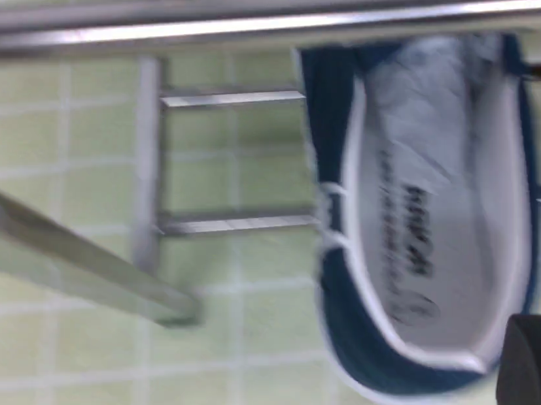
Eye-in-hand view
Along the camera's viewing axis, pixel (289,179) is 329 millimeters out.
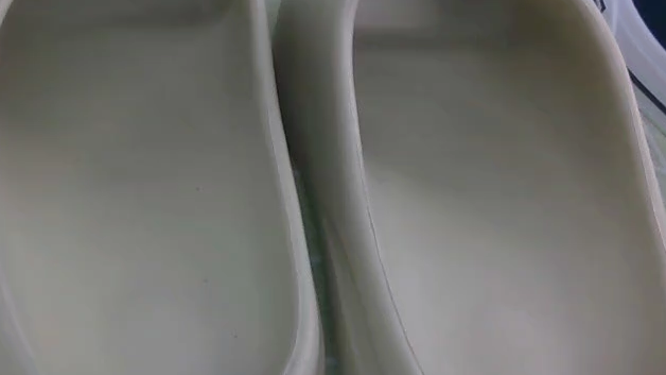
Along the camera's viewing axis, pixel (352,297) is 243 millimeters out.
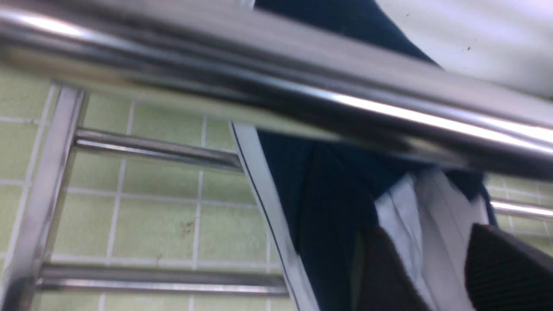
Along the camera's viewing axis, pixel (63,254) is 217 millimeters out.
